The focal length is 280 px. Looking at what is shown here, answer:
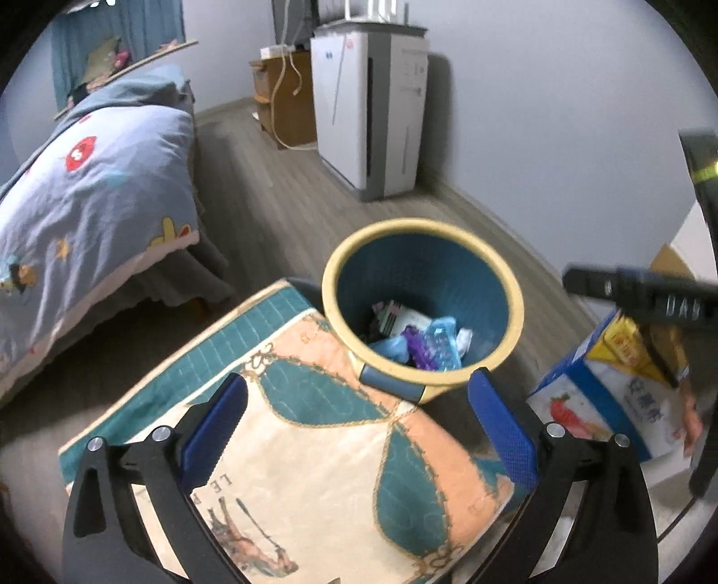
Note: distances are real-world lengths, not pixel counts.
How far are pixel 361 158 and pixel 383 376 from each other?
70.5 cm

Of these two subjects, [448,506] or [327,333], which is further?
[327,333]

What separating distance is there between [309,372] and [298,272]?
0.443 metres

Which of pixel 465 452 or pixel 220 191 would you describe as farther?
pixel 220 191

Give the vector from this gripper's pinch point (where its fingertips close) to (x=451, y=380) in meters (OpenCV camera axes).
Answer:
(0.091, 0.048, 0.124)

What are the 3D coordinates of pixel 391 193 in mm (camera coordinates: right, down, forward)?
(110, -358, 910)

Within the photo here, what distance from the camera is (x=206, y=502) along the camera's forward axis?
19.8 cm

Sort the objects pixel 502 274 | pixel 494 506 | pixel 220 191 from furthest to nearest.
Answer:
pixel 220 191 → pixel 502 274 → pixel 494 506

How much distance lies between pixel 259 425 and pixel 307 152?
1231 millimetres

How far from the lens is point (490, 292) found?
1.243ft

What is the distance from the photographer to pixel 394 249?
42.6 centimetres

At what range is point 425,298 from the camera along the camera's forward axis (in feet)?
1.680

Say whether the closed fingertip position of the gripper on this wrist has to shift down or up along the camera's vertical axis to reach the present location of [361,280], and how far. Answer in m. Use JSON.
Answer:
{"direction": "up", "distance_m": 0.060}

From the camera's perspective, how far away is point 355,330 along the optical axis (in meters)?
0.489

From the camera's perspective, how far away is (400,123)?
0.709m

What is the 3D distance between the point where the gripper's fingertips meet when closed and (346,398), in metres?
0.163

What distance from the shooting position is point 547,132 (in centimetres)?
44.9

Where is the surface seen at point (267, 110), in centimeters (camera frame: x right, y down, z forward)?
(-46.1, -93.6, 110.2)

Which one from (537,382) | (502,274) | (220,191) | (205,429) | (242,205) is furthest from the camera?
(220,191)

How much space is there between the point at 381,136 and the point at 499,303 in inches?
24.43

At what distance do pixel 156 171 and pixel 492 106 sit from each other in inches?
30.23

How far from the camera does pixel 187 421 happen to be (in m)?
0.069

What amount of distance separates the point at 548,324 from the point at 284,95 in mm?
1339

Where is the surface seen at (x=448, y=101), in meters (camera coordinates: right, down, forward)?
(0.273, -0.598, 0.661)

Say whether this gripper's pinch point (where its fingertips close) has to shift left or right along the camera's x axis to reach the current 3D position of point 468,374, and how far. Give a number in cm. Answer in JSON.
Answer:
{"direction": "right", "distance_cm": 11.1}

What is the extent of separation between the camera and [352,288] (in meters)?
0.405

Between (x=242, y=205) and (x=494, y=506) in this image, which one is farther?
(x=242, y=205)
